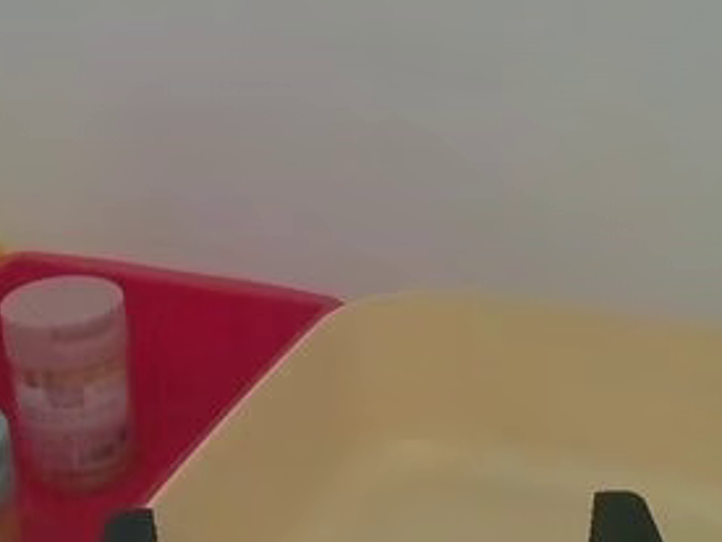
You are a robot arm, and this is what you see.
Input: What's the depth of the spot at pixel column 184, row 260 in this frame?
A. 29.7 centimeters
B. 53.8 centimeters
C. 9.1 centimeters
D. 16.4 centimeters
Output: B. 53.8 centimeters
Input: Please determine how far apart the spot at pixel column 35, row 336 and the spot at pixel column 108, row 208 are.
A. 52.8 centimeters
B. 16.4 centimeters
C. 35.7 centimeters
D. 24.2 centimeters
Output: B. 16.4 centimeters
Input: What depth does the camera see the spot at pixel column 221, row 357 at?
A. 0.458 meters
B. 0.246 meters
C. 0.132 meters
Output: A. 0.458 meters
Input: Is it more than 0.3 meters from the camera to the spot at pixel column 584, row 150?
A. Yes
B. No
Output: A. Yes
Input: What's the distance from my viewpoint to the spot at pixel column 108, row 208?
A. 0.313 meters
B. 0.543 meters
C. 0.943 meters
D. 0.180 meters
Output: B. 0.543 meters
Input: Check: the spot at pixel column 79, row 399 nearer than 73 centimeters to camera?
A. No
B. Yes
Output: B. Yes
